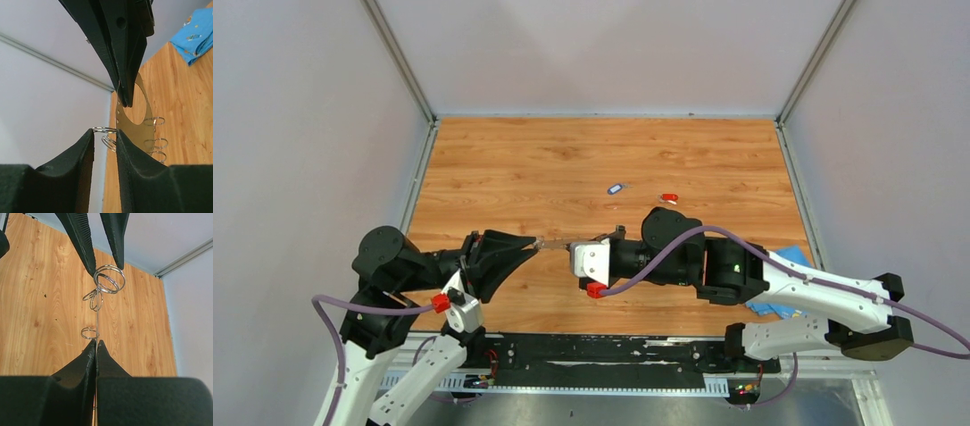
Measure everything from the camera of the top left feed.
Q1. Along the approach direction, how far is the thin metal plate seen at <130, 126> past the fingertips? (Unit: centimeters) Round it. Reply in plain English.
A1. Measured along the approach axis, the fingertips are short of the thin metal plate seen at <130, 126> by 3 centimeters.

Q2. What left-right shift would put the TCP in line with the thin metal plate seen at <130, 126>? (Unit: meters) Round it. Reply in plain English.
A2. Centering the tool tip on the thin metal plate seen at <130, 126> calls for a sideways translation of 0.03 meters to the right.

